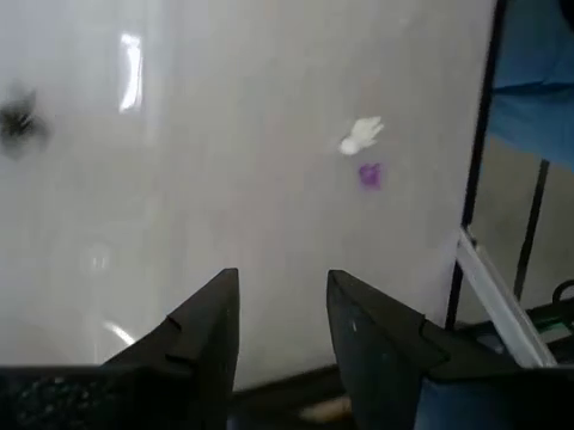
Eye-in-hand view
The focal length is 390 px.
> What is the fingertip distance to the spider at pixel column 14, row 120?
about 6.5 in
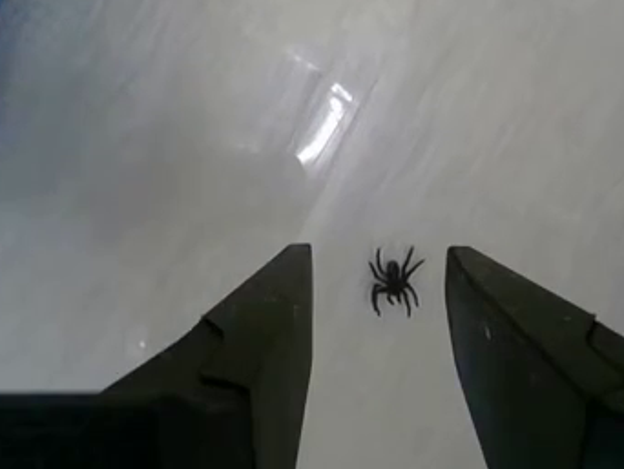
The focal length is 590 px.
> What is the fingertip distance to the black spider at pixel column 395, row 278?
about 6.9 in
